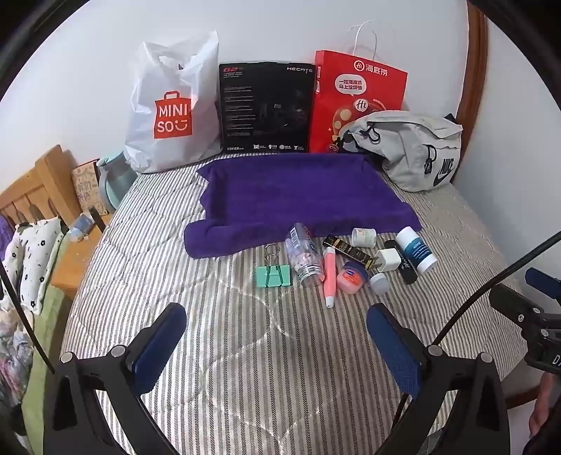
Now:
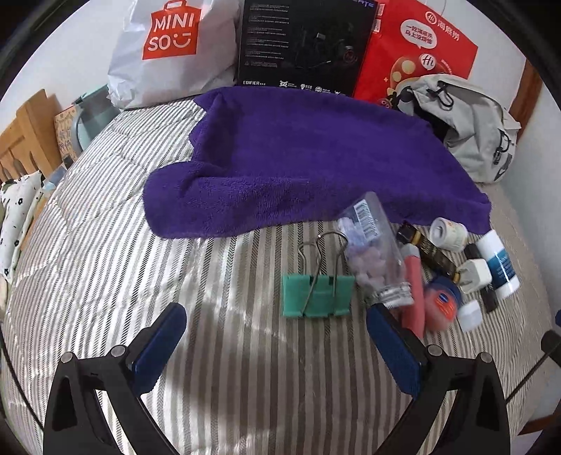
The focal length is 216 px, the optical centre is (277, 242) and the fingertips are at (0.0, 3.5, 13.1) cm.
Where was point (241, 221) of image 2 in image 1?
[236, 246]
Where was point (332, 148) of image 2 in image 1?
[291, 195]
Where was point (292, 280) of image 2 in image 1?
[259, 268]
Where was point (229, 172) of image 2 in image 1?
[226, 221]
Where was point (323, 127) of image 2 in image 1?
[283, 180]
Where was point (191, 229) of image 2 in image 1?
[211, 253]
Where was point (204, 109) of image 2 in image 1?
[204, 177]
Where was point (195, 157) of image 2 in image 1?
[207, 216]
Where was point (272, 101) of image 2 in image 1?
[248, 167]
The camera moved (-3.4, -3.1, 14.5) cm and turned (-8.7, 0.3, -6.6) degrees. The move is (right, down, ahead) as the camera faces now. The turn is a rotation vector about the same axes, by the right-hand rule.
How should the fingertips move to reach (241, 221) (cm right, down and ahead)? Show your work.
In image 1: (236, 246)
Lens distortion: small
Corrected for the turn = (236, 246) rotated by (8.7, -0.3, 6.6) degrees = (236, 208)
Shift in y = 208 - 221 = -13 px
Pixels from centre = 208 - 242 = -34 px
Depth = (focal length * move down - pixels from centre * move ahead) / shift = (216 * (-3.1) - (-34) * 14.5) / (-13) = (-669.6 - (-493)) / (-13) = -176.6 / (-13) = 13.6 cm
Right of the camera = (x - centre x) * depth / focal length = (241 - 277) * 13.6 / 216 = -2.3 cm
Down from the camera = (y - centre y) * depth / focal length = (221 - 242) * 13.6 / 216 = -1.3 cm
Offset = (right, down, depth) - fingertips = (-2.3, -1.3, 13.6) - (0.0, 3.5, 13.1) = (-2.3, -4.8, 0.5) cm
Between the fingers? no
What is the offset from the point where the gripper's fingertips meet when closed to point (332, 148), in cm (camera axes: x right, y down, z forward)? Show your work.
In image 1: (291, 195)
Lens distortion: too large to triangulate
Depth by eye ~ 21.9 cm
Right of the camera ~ 6.2 cm
Down from the camera ~ -10.6 cm
Offset = (right, down, depth) - fingertips = (6.2, -10.6, 21.9) - (0.0, 3.5, 13.1) = (6.2, -14.1, 8.8) cm
Between the fingers? no
